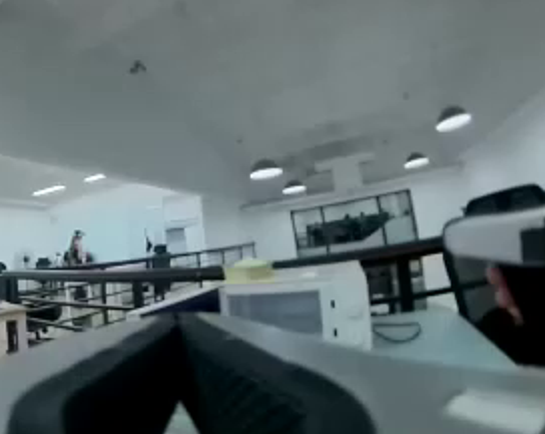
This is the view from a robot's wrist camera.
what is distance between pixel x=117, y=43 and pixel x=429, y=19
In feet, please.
Approx. 13.2 feet.
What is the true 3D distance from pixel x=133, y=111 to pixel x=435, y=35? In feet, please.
Approx. 14.4 feet.
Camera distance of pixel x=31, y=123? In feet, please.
Approx. 7.4 feet.
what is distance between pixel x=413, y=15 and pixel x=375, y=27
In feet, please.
Approx. 1.7 feet.
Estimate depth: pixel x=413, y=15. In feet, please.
Approx. 11.3 feet.
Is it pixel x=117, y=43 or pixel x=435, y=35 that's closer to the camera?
Pixel x=117, y=43.
